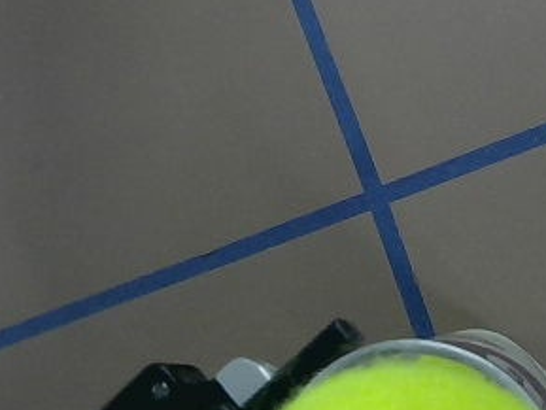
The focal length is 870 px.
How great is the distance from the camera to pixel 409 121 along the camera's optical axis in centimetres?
44.1

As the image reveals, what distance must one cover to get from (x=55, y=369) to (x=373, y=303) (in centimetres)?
17.8

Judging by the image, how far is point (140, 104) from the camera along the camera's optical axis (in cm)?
48.6

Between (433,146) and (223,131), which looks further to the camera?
(223,131)

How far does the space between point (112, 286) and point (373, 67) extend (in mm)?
183

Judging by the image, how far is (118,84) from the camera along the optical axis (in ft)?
1.61

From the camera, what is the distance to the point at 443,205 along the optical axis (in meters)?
0.43

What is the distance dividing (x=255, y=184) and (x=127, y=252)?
0.08 m

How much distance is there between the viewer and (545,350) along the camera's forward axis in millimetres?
411

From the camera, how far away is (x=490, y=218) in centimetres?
42.4

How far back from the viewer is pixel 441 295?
1.404 feet

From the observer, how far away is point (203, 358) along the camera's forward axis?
0.46 metres

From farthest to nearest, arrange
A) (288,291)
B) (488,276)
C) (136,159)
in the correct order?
(136,159), (288,291), (488,276)

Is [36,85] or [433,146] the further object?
[36,85]

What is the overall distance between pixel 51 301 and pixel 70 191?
0.199 feet

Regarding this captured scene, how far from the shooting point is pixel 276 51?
0.47 m

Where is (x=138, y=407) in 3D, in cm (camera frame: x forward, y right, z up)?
(23.9, -3.5, -5.4)

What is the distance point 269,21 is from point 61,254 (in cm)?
17.1

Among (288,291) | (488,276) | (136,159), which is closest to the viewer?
(488,276)

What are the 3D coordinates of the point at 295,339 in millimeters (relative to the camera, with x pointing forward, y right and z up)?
(447, 12, -68)

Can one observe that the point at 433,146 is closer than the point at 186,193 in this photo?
Yes

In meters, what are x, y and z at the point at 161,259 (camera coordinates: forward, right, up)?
(0.474, -0.059, -0.029)

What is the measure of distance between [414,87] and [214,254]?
136 mm
